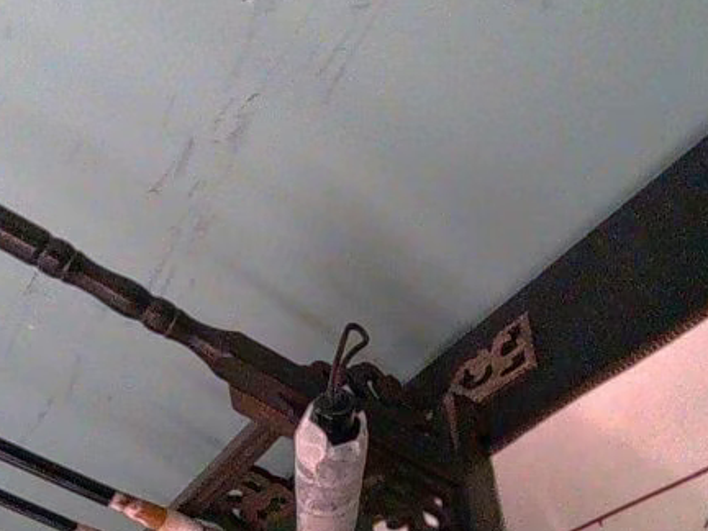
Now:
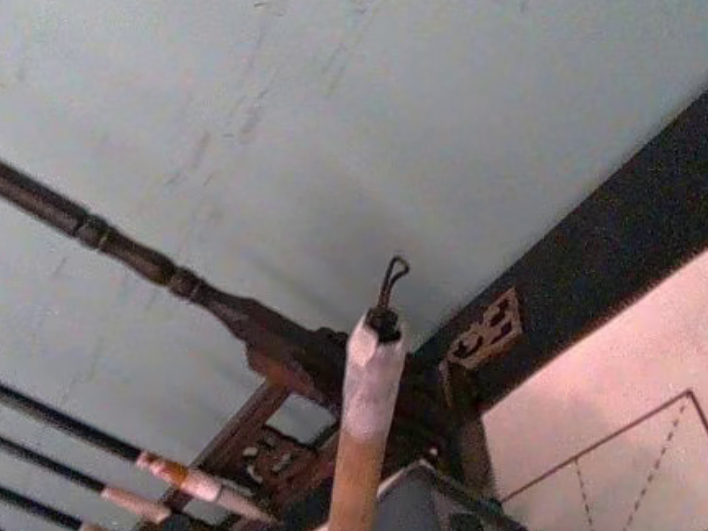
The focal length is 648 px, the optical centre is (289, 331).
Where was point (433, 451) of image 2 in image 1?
[438, 502]
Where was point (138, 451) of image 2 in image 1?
[112, 492]
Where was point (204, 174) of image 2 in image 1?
[187, 183]
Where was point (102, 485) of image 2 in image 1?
[73, 526]
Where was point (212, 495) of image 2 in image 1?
out of view
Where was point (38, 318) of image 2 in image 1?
[10, 332]
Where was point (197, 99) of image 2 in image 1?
[180, 101]
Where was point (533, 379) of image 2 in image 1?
[549, 421]
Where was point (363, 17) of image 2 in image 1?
[366, 12]
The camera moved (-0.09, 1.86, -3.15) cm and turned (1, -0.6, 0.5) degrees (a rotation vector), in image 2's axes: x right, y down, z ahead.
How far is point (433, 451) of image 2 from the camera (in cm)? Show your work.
Same point in image 1: (438, 502)
Lens distortion: small
With the camera's turn undone = (438, 502) rotated by (-1, 0.6, -0.5) degrees = (447, 513)
Shift in y = 513 - 451 = 62 px
Pixels from centre = 513 - 331 = 182 px
Depth = (focal length * move down - pixels from centre * move ahead) / shift = (648 * 1.86 - 182 * (-3.15)) / 62 = (1205.28 - (-573.3)) / 62 = 1778.58 / 62 = 28.7 cm
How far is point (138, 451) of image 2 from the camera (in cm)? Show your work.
Same point in image 1: (112, 492)
Lens distortion: small
With the camera's turn undone = (112, 492) rotated by (-1, 0.6, -0.5) degrees = (120, 505)
Shift in y = 505 - 451 = 54 px
Pixels from centre = 505 - 331 = 174 px
Depth = (focal length * move down - pixels from centre * move ahead) / shift = (648 * 1.86 - 174 * (-3.15)) / 54 = (1205.28 - (-548.1)) / 54 = 1753.38 / 54 = 32.5 cm
